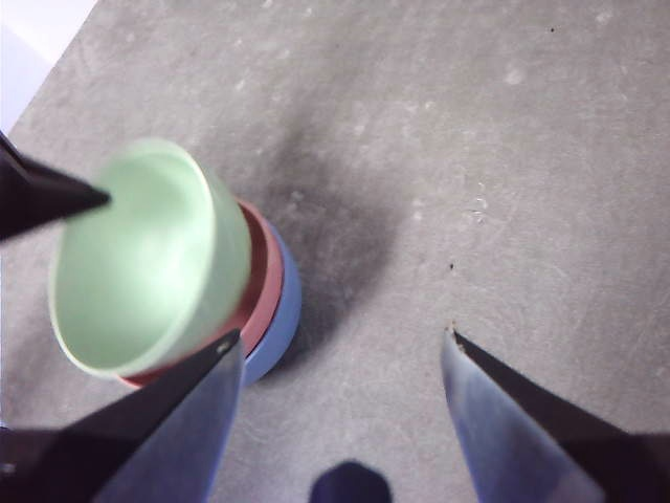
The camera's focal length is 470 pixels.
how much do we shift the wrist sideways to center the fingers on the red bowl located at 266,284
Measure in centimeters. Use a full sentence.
The arm's lateral step to align the jaws with the red bowl located at 266,284 is 4.7 cm to the left.
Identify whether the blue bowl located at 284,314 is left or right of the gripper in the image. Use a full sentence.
For alignment with the blue bowl located at 284,314, the direction of travel is left.
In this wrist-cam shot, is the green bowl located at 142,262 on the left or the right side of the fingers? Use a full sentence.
The lateral correction needed for the green bowl located at 142,262 is to the left.
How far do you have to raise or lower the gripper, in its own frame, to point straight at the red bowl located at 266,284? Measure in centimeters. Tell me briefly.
Move the gripper 5.3 cm down.
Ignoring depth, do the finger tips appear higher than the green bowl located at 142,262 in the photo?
No.
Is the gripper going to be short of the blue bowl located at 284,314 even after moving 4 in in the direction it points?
Yes.
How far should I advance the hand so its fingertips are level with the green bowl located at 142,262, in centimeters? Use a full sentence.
Measured along the approach axis, the fingertips are short of the green bowl located at 142,262 by 18.3 cm.
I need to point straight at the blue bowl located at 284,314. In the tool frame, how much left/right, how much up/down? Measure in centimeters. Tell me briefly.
You'd move 3.9 cm to the left and 8.4 cm down.
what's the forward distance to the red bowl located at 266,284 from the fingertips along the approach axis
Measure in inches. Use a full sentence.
For the fingertips to be even with the red bowl located at 266,284, the arm must advance 5.8 in.
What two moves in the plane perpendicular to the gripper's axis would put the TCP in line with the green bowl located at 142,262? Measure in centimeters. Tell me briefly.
You'd move 13.6 cm to the left and 5.2 cm down.
